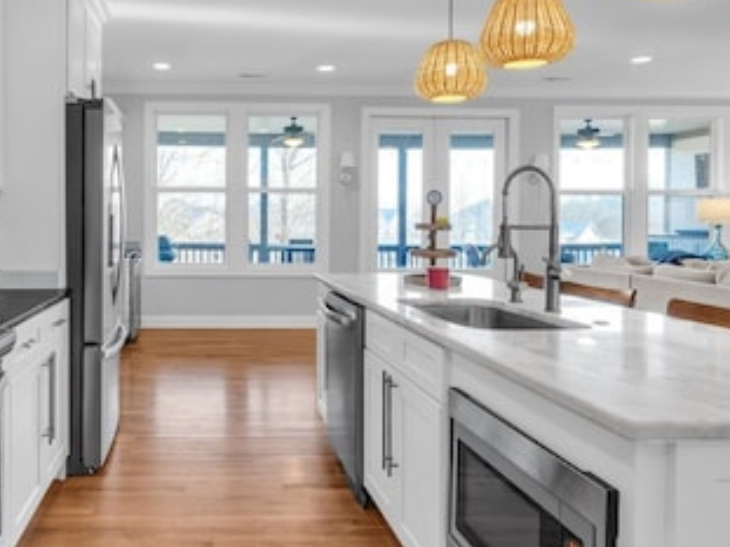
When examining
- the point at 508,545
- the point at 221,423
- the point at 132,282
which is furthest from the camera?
the point at 132,282

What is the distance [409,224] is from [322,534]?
532 cm

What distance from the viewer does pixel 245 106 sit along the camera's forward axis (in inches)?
279

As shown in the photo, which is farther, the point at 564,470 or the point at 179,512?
the point at 179,512

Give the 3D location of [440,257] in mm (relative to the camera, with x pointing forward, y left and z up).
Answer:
(3393, -324, 86)

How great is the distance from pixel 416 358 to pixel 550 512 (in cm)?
81

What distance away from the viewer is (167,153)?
696 cm

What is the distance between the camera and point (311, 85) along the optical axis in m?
7.23

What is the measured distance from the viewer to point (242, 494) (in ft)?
9.73

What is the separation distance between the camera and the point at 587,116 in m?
8.26

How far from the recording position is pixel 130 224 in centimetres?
684

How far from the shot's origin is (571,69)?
7051 millimetres

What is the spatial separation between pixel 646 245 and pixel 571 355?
7320mm

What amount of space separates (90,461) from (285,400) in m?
1.64

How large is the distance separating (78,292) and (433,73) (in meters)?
2.01

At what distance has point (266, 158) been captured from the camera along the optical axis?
7.28m

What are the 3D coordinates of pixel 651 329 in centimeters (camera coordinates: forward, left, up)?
(224, -80, -15)

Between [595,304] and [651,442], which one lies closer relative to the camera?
[651,442]

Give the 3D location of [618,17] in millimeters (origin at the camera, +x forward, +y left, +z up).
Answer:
(5324, -1767, 1872)

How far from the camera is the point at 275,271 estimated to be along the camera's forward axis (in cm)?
729

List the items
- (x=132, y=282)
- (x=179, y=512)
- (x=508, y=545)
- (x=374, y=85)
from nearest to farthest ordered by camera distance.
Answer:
(x=508, y=545) → (x=179, y=512) → (x=132, y=282) → (x=374, y=85)

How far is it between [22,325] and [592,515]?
1.76 meters

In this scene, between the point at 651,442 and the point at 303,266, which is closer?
the point at 651,442
